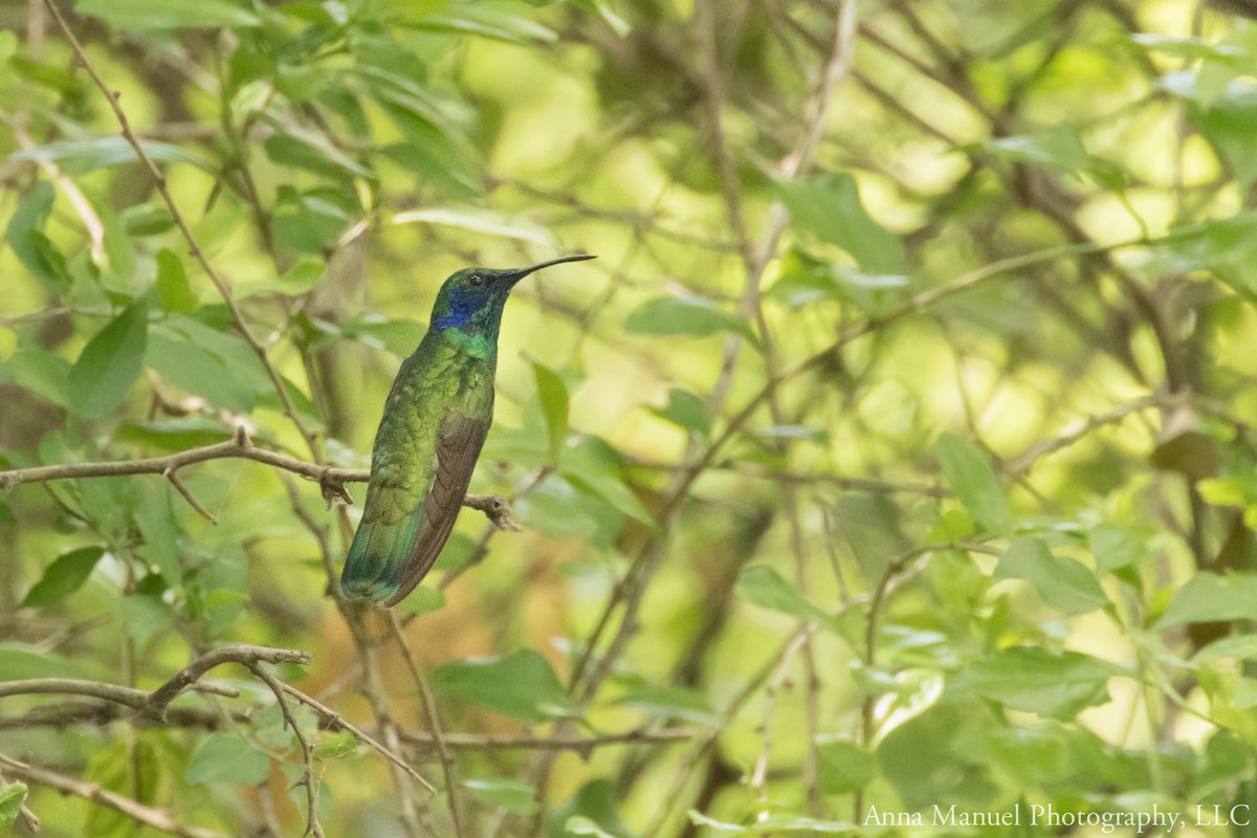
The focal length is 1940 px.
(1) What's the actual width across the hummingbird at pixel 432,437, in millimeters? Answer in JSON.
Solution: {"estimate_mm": 26}
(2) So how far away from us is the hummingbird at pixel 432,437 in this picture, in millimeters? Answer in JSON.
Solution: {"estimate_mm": 483}
